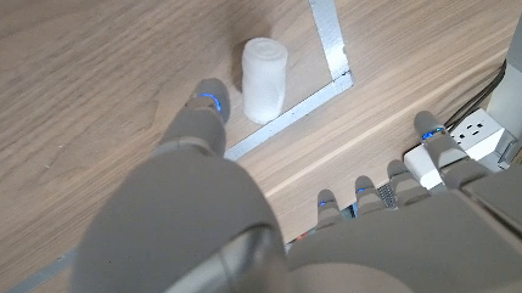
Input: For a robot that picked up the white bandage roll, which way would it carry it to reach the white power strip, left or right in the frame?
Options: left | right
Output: right
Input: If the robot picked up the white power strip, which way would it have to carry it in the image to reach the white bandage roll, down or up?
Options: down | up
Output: up
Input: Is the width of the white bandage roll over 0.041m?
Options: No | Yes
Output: No
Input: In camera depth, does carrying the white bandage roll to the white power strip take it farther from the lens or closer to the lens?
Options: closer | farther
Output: farther
